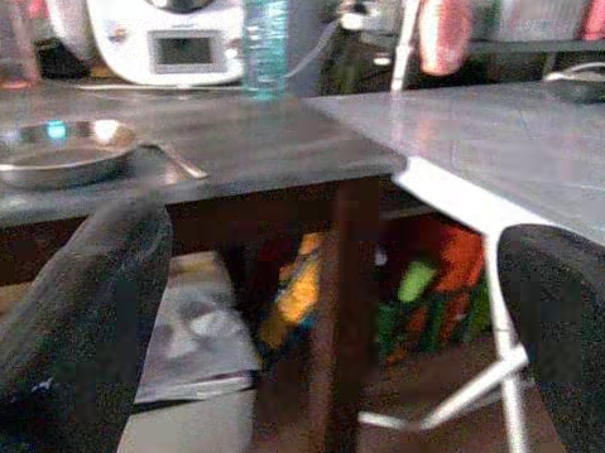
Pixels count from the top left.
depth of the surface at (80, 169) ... 487 millimeters.
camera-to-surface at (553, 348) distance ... 84 millimeters.
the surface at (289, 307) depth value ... 1079 millimeters.
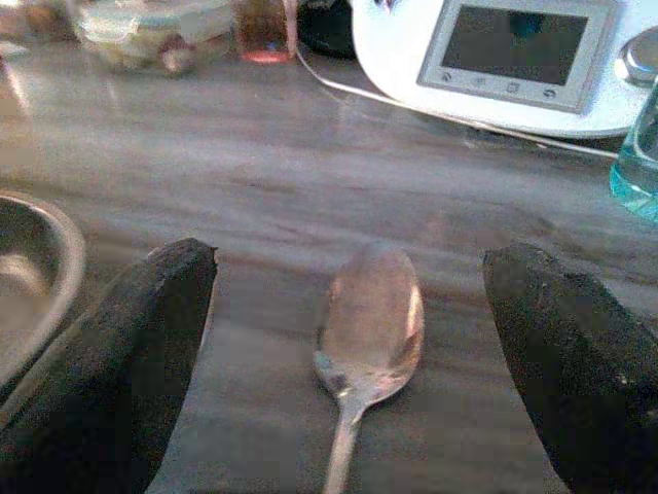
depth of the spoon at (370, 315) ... 174 millimeters.
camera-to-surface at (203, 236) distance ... 222 millimeters.
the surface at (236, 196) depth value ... 256 millimeters.
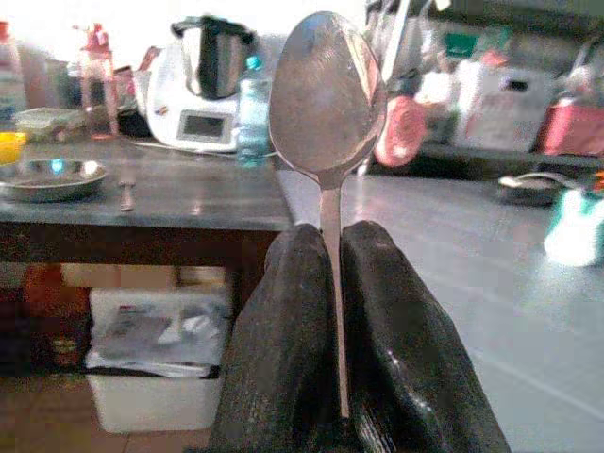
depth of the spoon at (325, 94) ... 122 millimeters.
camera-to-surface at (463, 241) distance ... 563 millimeters.
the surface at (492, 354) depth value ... 315 millimeters.
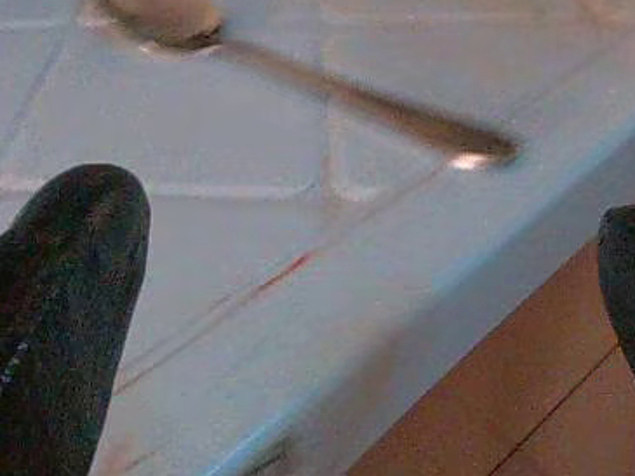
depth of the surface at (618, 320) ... 97 millimeters.
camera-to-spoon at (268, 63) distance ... 230 millimeters.
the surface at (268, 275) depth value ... 166 millimeters.
